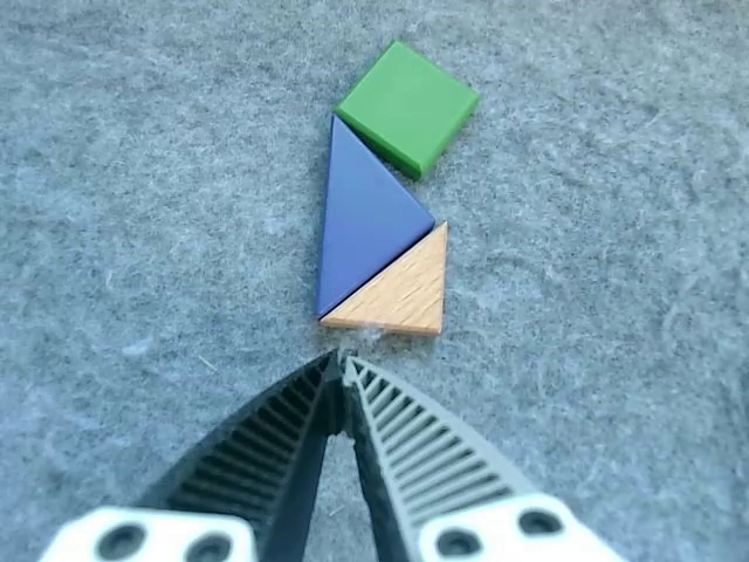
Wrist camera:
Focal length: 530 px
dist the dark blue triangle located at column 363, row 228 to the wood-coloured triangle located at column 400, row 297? Around 2.3 centimeters
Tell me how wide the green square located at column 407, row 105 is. Around 3.4 centimeters
